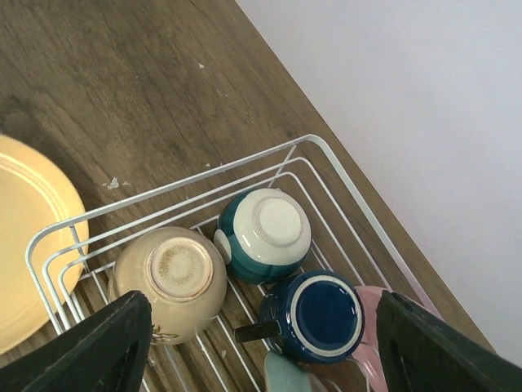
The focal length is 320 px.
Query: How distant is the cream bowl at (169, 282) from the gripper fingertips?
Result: 198 mm
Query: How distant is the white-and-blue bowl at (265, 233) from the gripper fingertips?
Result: 237 mm
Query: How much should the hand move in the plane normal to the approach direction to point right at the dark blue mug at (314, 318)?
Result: 46 mm to the right, 150 mm down
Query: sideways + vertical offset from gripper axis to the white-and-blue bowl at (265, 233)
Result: 2 mm to the right, 104 mm down
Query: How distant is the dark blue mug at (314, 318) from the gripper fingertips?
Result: 211 mm
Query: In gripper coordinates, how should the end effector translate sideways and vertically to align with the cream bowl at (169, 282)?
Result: 81 mm to the left, 111 mm down
